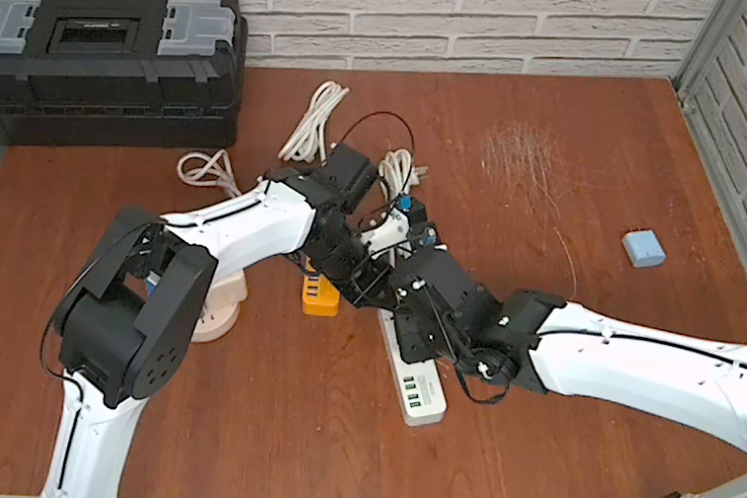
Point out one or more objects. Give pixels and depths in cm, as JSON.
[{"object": "black plastic toolbox", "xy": [29, 66], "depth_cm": 100.5}]
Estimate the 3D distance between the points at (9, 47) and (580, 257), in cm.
86.9
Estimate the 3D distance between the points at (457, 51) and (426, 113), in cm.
13.2
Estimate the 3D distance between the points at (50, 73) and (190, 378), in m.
0.46
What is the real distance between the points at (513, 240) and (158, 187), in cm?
53.1
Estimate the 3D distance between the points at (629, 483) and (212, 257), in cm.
60.6
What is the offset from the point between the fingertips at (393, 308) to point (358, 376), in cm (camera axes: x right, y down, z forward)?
-4.8, 8.1, -2.2
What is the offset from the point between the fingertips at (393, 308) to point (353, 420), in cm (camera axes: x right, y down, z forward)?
-5.6, 12.4, -5.4
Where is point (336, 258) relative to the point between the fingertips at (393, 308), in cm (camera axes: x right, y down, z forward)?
-7.8, -8.1, -10.0
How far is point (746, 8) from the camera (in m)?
1.10
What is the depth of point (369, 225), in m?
0.86
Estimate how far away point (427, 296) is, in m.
0.68
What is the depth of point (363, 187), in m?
0.83
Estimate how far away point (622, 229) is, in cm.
104.3
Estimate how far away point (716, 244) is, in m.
1.03
